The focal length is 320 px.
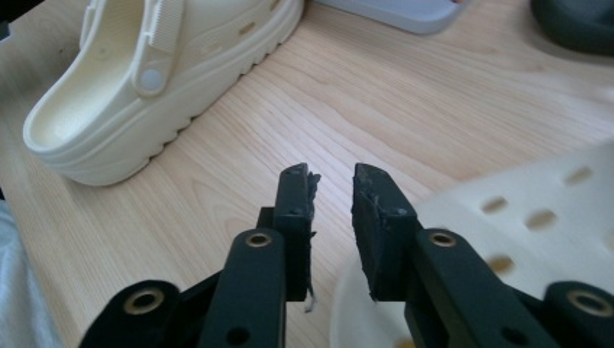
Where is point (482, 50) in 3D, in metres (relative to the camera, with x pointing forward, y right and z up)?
(0.237, 0.134, 0.094)

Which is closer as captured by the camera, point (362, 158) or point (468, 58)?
point (362, 158)

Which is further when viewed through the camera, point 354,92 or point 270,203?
point 354,92

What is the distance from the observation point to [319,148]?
0.227 m

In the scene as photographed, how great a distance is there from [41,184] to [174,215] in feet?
0.479

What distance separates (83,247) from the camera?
23.1cm

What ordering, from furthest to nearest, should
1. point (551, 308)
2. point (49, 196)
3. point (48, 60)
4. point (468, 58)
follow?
1. point (48, 60)
2. point (49, 196)
3. point (468, 58)
4. point (551, 308)

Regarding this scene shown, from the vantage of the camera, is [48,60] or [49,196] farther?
[48,60]

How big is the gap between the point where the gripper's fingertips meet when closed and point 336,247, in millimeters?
87

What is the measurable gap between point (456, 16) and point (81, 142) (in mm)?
300

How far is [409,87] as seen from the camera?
0.236 meters

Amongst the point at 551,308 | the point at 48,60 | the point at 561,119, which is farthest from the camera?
the point at 48,60

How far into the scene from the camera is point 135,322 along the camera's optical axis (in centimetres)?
5.3

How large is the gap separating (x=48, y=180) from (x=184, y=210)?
14.8 cm

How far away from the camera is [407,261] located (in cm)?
7.7

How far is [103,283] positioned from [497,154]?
27.3cm

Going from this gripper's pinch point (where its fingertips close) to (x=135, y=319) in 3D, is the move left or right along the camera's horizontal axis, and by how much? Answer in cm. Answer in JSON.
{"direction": "left", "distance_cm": 3.8}

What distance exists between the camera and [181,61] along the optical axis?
0.233m

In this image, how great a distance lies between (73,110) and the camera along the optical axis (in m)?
0.243

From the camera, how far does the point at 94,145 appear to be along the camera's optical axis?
0.218 meters

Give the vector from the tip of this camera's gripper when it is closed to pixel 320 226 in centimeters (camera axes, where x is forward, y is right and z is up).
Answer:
(8.6, 0.0, -2.7)

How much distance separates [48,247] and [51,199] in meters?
0.045

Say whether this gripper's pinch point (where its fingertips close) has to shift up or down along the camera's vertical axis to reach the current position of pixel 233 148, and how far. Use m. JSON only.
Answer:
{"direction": "up", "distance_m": 0.026}

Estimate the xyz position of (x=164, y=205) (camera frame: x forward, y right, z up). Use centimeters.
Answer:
(23.3, -10.5, -2.3)

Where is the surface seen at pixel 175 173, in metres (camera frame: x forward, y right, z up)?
(0.246, -0.102, 0.000)

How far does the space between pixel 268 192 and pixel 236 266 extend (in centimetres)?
15.6

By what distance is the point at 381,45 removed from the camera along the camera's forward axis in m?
0.263
